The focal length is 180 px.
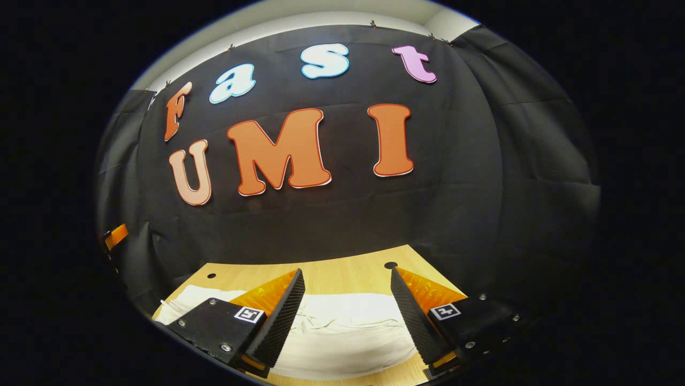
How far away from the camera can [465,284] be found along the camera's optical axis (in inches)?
22.99

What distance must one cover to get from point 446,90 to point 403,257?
86.3 cm

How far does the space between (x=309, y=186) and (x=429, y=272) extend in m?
0.555

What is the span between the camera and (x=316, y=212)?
0.619 metres

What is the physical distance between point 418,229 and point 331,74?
0.802 meters

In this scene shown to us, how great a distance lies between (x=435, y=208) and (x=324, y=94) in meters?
0.688

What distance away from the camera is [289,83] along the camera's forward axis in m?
0.443

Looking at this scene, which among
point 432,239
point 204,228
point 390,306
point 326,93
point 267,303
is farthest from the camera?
point 432,239

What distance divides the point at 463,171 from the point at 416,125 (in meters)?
0.326

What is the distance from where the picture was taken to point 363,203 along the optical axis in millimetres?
630

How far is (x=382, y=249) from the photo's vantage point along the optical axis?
0.729 meters

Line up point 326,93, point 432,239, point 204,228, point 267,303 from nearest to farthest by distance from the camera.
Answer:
point 267,303 < point 326,93 < point 204,228 < point 432,239

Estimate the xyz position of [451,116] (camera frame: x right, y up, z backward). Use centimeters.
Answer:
(47.3, 40.4, -56.2)

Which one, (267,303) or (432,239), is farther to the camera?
(432,239)

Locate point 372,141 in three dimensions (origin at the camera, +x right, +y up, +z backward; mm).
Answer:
(101, 219, -557)

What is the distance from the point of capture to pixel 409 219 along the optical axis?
68.8cm

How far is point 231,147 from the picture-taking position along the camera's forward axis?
490 millimetres

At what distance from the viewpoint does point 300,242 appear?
66.2cm

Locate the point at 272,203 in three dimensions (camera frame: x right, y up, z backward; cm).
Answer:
(-25.8, -2.7, -58.7)

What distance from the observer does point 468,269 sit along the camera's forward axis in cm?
58.8

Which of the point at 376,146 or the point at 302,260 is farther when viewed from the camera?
the point at 302,260

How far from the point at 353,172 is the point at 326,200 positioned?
146mm

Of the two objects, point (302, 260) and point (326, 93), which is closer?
point (326, 93)
